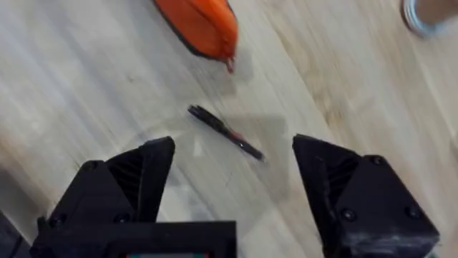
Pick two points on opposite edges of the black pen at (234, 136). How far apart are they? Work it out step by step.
Physical size: about 13.2 cm
Edge pixels: (190, 106), (264, 157)
Size in pixels = sqrt((264 - 190)^2 + (157 - 106)^2) = 90 px
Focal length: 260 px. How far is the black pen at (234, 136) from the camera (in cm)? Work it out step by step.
Distance from the camera = focal length * physical size / size in pixels = 260 * 13.2 / 90 = 38.1 cm
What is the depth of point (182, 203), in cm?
38.4
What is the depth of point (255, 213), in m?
0.403
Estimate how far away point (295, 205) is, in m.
0.412
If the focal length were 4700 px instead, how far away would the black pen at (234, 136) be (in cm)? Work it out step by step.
Distance from the camera = focal length * physical size / size in pixels = 4700 * 13.2 / 90 = 689.3 cm
